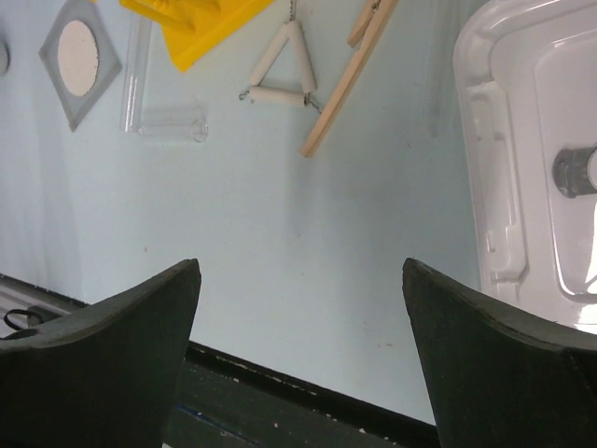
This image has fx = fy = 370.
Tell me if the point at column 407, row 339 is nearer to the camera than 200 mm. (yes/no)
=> no
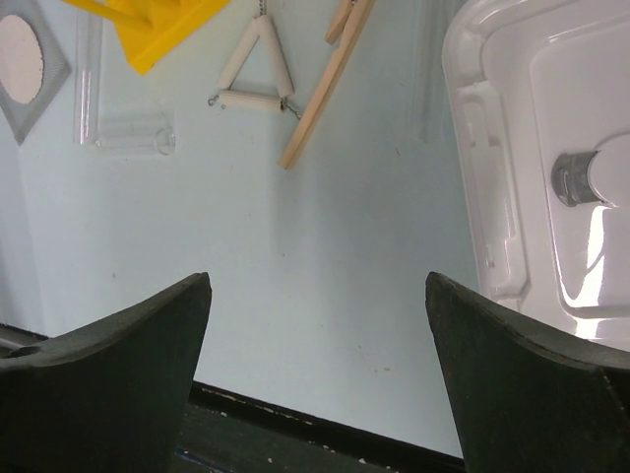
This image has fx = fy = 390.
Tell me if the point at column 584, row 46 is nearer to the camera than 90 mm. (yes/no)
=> no
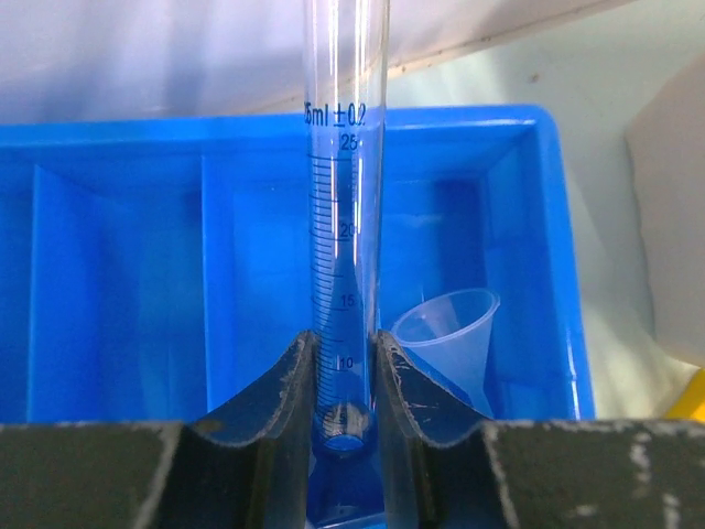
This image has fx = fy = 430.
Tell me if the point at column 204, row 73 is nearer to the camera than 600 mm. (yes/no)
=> yes
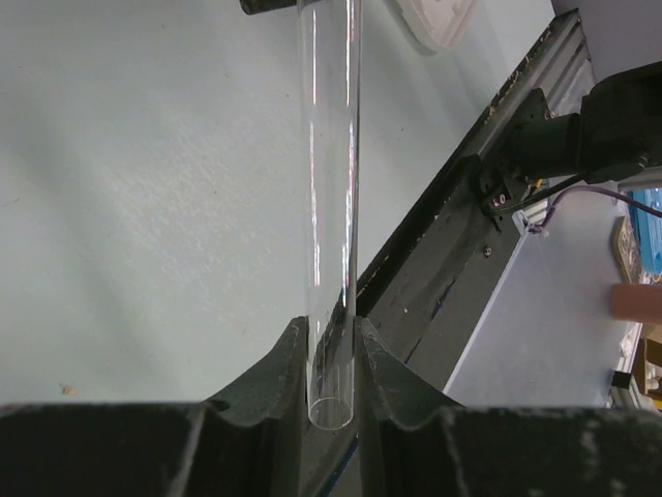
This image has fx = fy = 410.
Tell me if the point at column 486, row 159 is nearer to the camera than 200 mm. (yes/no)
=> no
